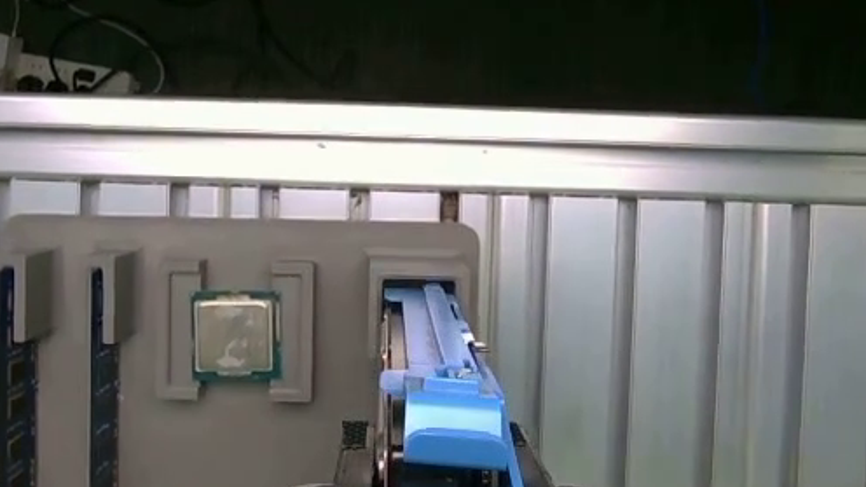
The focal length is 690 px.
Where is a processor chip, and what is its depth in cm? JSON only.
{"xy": [236, 336], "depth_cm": 28.5}
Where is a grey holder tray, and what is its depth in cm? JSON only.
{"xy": [68, 245], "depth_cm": 29.6}
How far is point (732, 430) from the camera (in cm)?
31.1
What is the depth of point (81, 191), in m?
0.30
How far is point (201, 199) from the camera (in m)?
0.30
